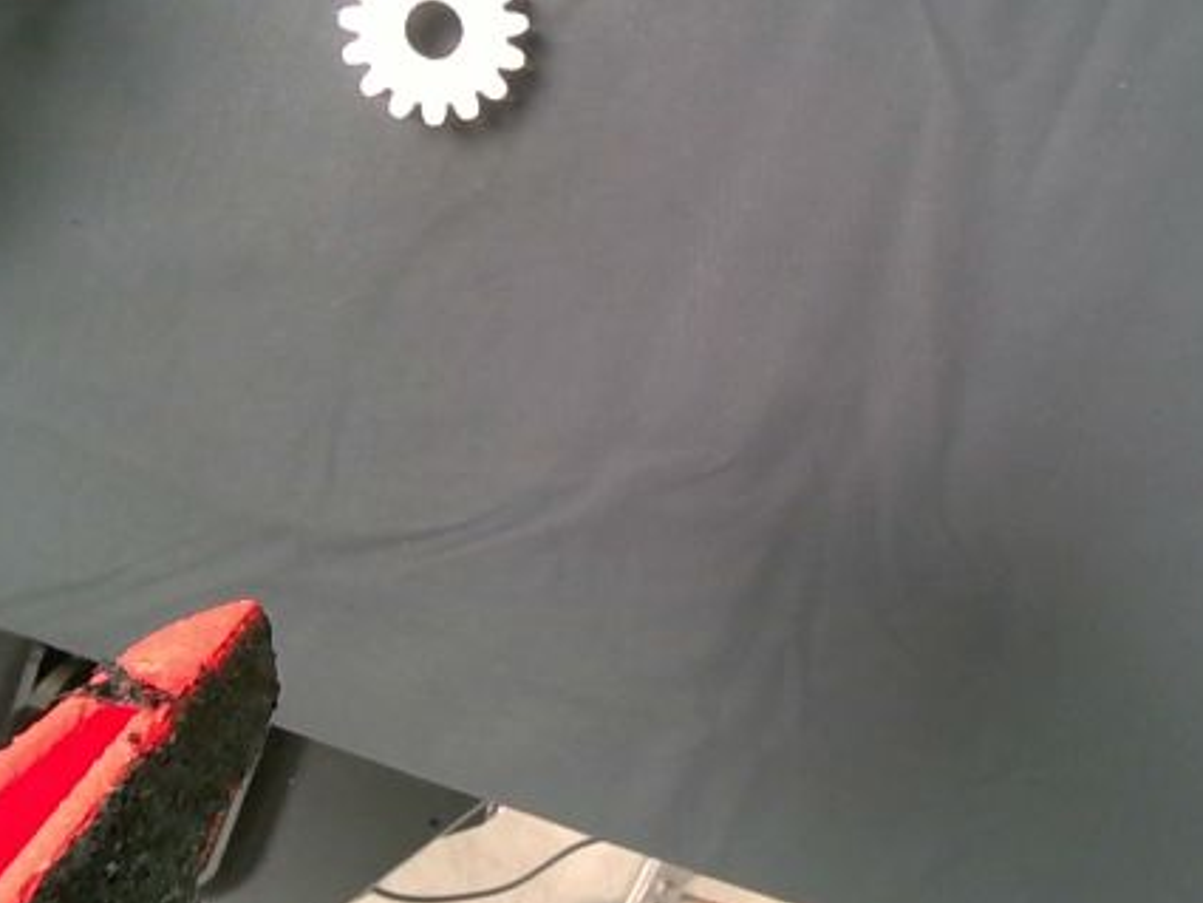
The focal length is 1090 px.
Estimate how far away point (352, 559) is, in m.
0.359
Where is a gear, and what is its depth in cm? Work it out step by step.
Pixel: (431, 26)
Endpoints: (346, 29), (527, 29)
Size in the image = 527 − 346 = 181 px
Actual size ≈ 5.1 cm
Depth = focal length × actual size ÷ size in the image = 1090 × 5.1 ÷ 181 = 30.7 cm
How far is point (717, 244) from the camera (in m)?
0.350
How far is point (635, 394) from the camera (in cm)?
35.6
